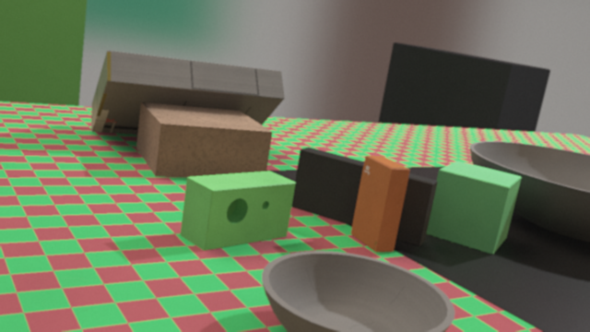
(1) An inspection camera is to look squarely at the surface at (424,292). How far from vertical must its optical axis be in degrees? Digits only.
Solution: 67
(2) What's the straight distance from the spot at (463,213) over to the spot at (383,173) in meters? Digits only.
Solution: 0.077
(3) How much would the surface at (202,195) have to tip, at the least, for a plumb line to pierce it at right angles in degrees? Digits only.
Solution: 90
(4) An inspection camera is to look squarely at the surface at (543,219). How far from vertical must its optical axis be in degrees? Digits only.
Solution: 34
